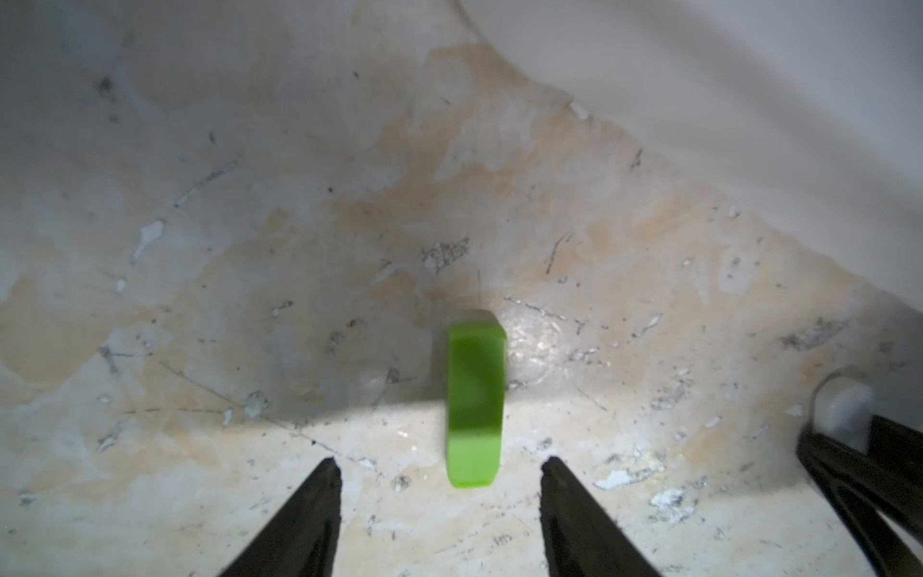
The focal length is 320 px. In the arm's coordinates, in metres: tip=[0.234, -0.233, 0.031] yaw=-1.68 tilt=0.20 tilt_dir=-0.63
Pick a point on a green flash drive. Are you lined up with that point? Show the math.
Green flash drive: pixel (475, 399)
Where the gripper would land: (450, 440)
Gap right in the image ≈ 0.008 m
Gap up in the image ≈ 0.015 m
Image right, in the arm's axes = (cos(yaw), sin(yaw)) = (cos(-1.68), sin(-1.68)) = (-0.109, -0.994)
Image up, in the arm's axes = (-sin(yaw), cos(yaw)) = (0.994, -0.109)
Move = gap right * image right + gap up * image up = 0.008 * (-0.109, -0.994) + 0.015 * (0.994, -0.109) = (0.014, -0.010) m
Target = tip + move = (0.234, -0.233) + (0.014, -0.010) = (0.248, -0.243) m
Distance to move = sqrt(0.014^2 + (-0.010)^2) = 0.017 m
Lined up (within 0.02 m)? 0.017 < 0.02, so yes
